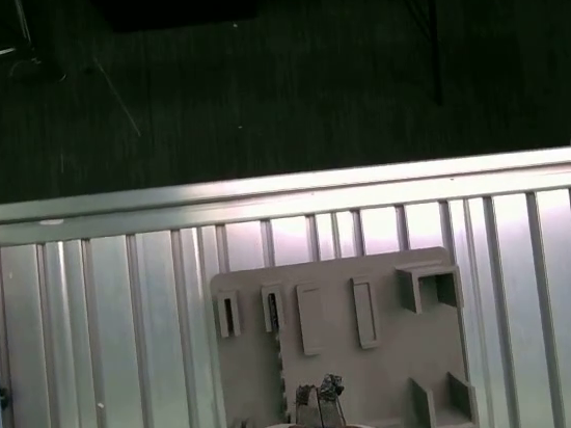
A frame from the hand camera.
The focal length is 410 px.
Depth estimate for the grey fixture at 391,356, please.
It's roughly 0.348 meters from the lens.
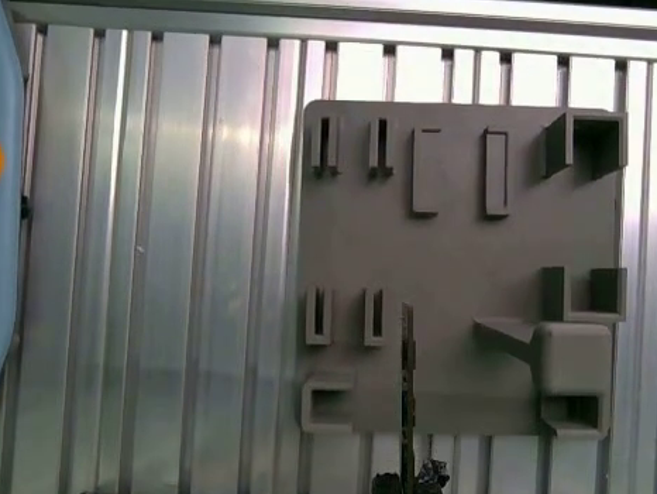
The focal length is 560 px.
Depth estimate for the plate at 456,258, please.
It's roughly 0.360 meters from the lens.
